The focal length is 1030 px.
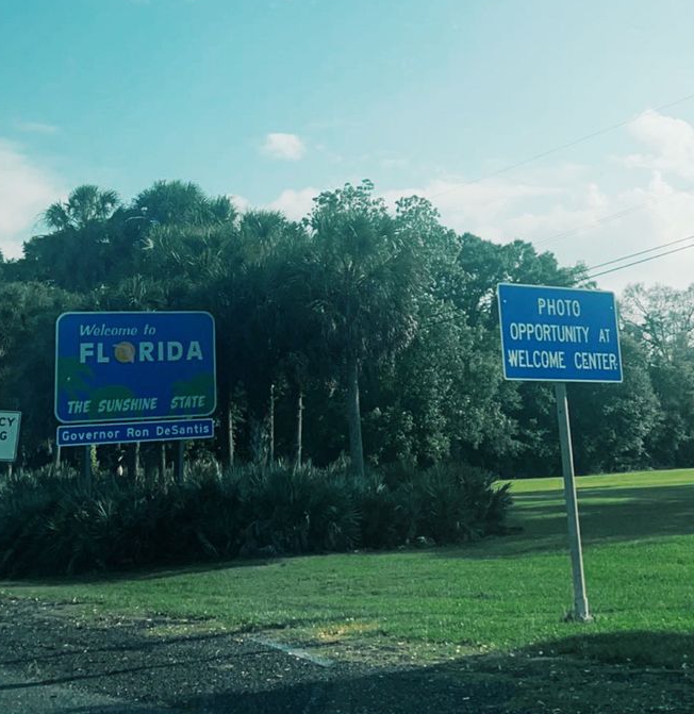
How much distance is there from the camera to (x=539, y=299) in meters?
11.8

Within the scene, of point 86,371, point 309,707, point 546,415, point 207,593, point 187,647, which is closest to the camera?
point 309,707

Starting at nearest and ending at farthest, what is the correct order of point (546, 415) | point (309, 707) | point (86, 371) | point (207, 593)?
point (309, 707) < point (207, 593) < point (86, 371) < point (546, 415)

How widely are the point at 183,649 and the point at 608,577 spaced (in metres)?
7.40

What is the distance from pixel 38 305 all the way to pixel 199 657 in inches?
454

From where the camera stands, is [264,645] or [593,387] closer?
[264,645]

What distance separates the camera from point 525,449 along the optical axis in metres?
49.8

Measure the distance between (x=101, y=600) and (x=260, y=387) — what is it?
14.2m

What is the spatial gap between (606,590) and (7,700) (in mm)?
8438

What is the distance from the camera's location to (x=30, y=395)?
2017 cm

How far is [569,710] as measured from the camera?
7.08 m

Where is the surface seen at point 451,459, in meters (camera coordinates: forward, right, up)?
(40.66, 4.13, -4.03)

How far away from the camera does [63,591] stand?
630 inches

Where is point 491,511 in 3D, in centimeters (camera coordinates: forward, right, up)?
(2374, 332, -356)

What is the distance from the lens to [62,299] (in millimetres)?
20680

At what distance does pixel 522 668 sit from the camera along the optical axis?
8.47 metres

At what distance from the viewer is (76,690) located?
8034 millimetres

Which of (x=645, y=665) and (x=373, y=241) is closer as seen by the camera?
(x=645, y=665)

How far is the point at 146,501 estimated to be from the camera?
20538mm

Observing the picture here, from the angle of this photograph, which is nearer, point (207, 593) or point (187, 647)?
point (187, 647)

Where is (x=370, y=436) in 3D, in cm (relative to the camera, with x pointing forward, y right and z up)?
(3830, 89, -296)

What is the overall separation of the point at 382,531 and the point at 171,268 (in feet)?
26.6

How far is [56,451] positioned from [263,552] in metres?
6.82
